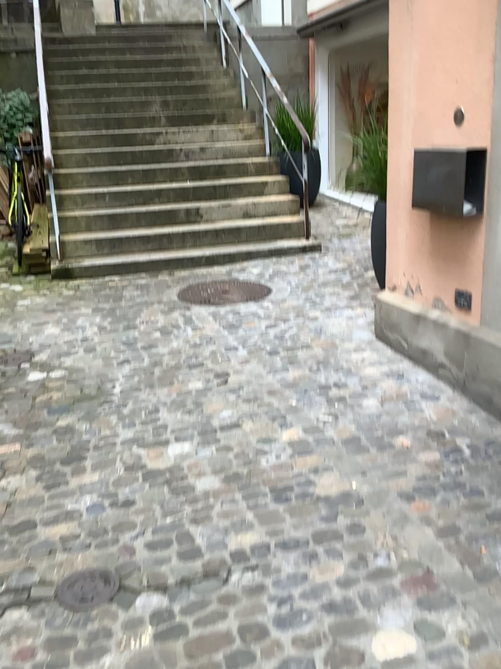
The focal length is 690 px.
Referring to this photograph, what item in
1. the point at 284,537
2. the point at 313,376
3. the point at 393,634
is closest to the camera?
the point at 393,634

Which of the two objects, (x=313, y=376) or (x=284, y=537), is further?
(x=313, y=376)

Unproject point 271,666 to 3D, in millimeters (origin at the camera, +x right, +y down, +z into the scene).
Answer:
(54, 876, 1826)

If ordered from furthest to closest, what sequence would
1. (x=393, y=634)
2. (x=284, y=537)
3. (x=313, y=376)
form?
(x=313, y=376) → (x=284, y=537) → (x=393, y=634)

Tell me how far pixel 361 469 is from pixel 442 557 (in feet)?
1.84

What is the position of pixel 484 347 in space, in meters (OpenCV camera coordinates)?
(1.04, 0.06, 3.08)

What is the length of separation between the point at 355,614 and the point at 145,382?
6.19 feet

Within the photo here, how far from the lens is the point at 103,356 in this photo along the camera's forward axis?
3973 millimetres

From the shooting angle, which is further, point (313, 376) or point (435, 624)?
point (313, 376)

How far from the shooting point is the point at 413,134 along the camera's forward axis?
339cm

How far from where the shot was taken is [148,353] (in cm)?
399

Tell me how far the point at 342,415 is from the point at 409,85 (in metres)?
1.64

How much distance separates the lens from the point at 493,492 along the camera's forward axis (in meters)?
2.55

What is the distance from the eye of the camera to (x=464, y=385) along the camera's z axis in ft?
10.8

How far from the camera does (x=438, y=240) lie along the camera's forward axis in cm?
337

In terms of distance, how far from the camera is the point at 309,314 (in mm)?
4539

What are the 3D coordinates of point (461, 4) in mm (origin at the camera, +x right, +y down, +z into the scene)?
(911, -1422, 2973)

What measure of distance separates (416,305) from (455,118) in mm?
958

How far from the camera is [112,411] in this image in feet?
10.8

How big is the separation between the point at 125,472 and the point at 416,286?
1.81 m

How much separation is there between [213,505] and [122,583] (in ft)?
1.58

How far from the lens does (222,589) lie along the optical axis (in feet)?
6.92
